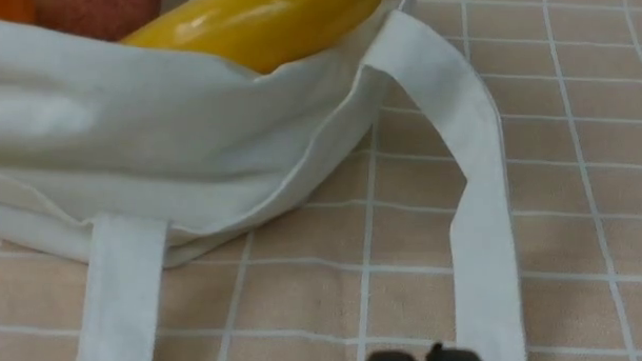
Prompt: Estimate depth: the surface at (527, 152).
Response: 42.5 cm, roughly.

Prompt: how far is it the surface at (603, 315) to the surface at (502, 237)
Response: They're about 5.7 cm apart.

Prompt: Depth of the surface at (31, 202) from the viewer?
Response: Approximately 31.5 cm.

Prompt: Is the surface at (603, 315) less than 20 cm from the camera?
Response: No

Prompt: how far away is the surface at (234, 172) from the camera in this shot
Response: Estimated at 31.0 cm.

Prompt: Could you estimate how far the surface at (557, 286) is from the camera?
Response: I'd estimate 35.5 cm.

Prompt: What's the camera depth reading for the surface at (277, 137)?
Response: 30.9 cm from the camera.

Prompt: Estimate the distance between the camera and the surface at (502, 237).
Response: Roughly 31.6 cm.

